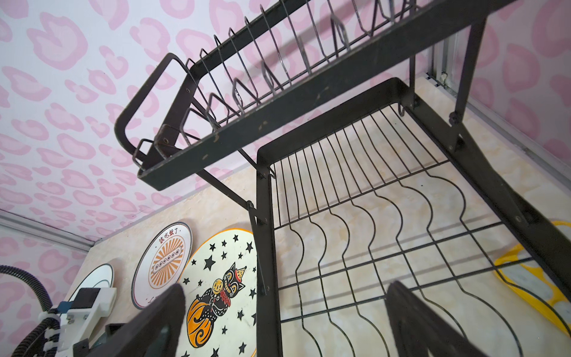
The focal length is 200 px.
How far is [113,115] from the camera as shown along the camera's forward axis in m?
0.436

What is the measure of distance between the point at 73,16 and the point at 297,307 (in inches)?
21.57

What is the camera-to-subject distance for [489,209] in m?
0.230

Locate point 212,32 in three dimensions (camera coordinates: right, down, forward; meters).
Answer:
(-0.128, -0.238, 0.351)

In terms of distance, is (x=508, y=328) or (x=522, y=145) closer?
(x=508, y=328)

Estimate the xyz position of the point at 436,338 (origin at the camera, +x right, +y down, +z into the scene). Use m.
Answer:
(0.048, 0.047, 0.063)

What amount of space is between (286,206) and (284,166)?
9.7 centimetres

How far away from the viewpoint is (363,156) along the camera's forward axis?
357 millimetres

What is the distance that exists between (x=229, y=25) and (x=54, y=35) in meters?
0.291

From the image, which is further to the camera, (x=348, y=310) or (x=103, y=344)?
(x=348, y=310)

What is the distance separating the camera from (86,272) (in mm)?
631

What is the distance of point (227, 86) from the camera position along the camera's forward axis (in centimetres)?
41.8

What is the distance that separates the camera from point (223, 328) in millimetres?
320

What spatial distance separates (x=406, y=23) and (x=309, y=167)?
1.035 ft

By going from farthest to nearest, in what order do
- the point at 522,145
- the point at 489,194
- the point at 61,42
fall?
the point at 61,42 > the point at 522,145 > the point at 489,194

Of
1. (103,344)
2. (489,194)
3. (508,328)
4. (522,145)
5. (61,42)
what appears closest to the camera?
(103,344)

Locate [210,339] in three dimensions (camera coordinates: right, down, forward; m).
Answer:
(-0.122, 0.244, 0.322)

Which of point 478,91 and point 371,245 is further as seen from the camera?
point 478,91

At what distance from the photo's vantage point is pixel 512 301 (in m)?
0.192

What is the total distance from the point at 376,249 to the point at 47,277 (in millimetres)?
994

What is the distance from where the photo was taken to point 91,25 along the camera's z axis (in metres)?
0.331

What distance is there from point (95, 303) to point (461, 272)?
2.290 ft

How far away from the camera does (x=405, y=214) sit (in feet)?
0.902
